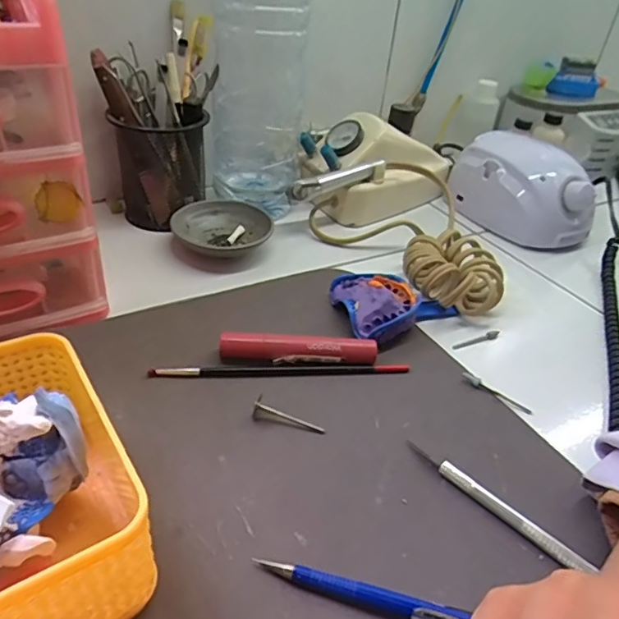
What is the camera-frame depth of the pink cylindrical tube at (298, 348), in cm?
35.7
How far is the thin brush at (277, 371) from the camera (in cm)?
35.0
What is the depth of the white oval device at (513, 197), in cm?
56.2
